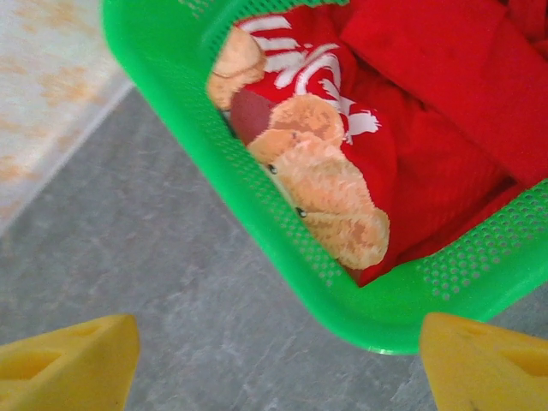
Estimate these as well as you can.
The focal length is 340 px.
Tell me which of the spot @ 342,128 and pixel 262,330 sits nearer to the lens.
the spot @ 342,128
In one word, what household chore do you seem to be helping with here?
Laundry
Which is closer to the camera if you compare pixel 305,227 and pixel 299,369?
pixel 305,227
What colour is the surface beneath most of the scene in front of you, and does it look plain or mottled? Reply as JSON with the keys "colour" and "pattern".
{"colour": "grey", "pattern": "mottled"}
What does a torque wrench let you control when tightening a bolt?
It lets you control how much twisting force is applied to the bolt.
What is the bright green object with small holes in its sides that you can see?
It is a plastic basket.
